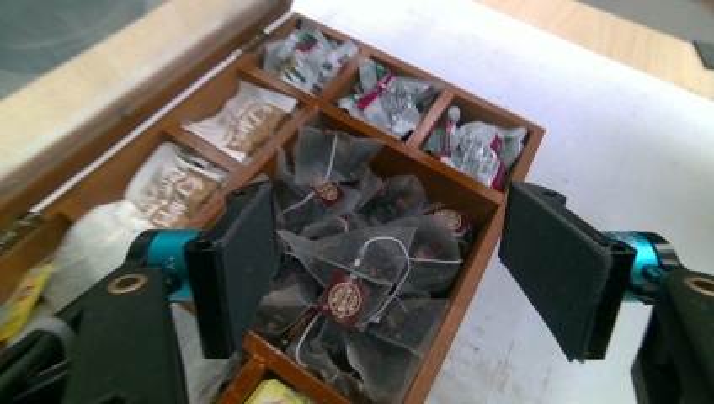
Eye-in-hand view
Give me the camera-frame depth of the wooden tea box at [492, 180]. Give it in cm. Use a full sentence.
Along the camera's viewing axis, the wooden tea box at [492, 180] is 20.4 centimetres out.
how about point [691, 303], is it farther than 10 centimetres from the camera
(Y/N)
N
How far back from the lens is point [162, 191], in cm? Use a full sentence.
Measured from the camera, point [162, 191] is 19.0 centimetres away.
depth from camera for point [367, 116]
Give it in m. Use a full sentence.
Point [367, 116] lies at roughly 0.224 metres from the camera.
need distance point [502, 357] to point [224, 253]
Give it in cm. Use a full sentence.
Between point [502, 357] and point [224, 253], the distance is 18.6 centimetres.
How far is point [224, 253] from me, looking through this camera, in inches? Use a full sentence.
From where the picture was taken, point [224, 253] is about 2.9 inches away.
